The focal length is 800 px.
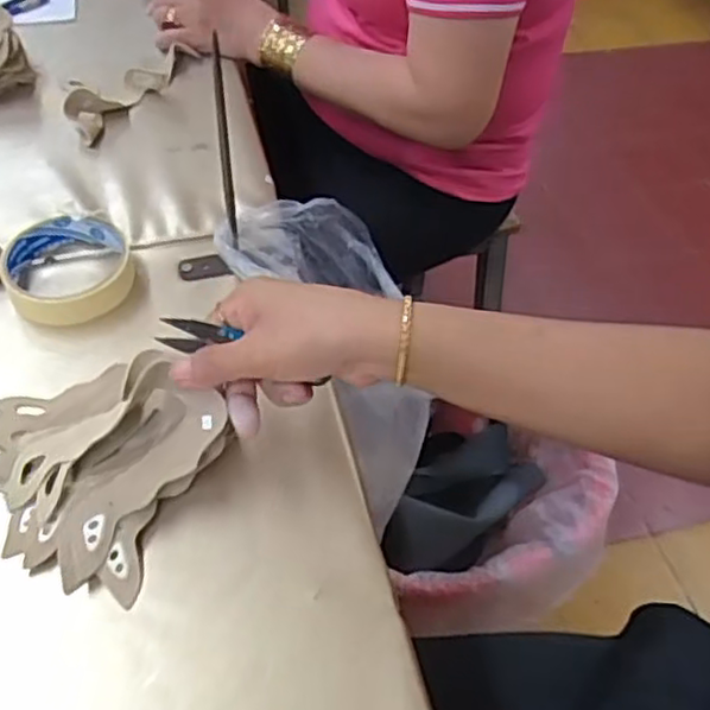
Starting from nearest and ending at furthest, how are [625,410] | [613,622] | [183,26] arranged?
[625,410]
[183,26]
[613,622]

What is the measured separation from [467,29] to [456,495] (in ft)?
1.85

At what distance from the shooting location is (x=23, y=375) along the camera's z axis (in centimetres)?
50.5

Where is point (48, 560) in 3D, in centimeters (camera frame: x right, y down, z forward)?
(-16.2, 10.7, 42.6)

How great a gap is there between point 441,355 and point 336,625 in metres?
0.15

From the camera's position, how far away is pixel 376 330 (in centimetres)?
40.7

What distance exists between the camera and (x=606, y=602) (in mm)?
1189

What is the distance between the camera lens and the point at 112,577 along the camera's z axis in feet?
1.39

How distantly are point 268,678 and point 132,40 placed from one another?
2.033 ft

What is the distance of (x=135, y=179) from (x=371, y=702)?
421 millimetres

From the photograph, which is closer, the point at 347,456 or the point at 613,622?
the point at 347,456

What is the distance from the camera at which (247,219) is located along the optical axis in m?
0.57

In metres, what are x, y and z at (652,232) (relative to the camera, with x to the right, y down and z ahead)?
(0.660, -0.279, 1.779)

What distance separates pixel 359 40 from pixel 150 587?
1.814ft

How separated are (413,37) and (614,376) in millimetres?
376

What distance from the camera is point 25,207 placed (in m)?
0.61

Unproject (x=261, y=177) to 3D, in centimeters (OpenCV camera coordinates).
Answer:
(-7.5, -14.4, 63.1)

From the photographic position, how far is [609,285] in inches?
67.73

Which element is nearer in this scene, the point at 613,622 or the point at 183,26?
the point at 183,26

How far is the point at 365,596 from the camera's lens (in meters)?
0.43

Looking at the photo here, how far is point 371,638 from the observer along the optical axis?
0.41 meters

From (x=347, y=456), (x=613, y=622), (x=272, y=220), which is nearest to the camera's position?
(x=347, y=456)

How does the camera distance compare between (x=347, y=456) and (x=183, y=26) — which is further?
(x=183, y=26)
